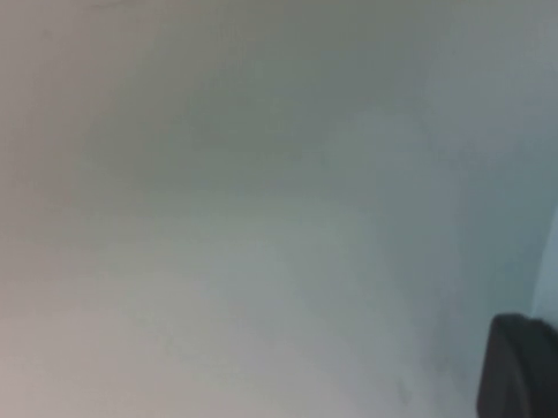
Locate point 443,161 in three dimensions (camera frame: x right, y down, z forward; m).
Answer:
(0.039, -0.011, 0.166)

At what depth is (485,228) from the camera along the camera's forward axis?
169 millimetres

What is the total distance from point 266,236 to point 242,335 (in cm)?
2.2

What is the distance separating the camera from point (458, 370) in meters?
0.167

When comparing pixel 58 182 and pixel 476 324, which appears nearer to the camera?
pixel 58 182

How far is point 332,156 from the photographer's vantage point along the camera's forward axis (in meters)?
0.159

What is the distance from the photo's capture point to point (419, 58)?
6.48 inches

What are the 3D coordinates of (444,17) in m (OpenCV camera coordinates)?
(0.039, -0.046, 0.166)

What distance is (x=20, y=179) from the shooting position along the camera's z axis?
0.466ft

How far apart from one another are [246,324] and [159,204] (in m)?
0.032

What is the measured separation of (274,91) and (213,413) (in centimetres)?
7.2

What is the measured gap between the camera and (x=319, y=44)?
158mm

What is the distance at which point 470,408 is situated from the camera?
167mm

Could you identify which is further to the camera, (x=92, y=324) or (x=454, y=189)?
(x=454, y=189)

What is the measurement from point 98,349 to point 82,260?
0.019 m

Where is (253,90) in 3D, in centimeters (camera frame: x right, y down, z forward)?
(-0.6, -2.6, 15.4)

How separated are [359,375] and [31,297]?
73 mm

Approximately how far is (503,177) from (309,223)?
50 mm

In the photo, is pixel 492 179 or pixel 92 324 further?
pixel 492 179

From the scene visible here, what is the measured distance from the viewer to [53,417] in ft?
0.472

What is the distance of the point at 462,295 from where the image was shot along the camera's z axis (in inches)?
6.60
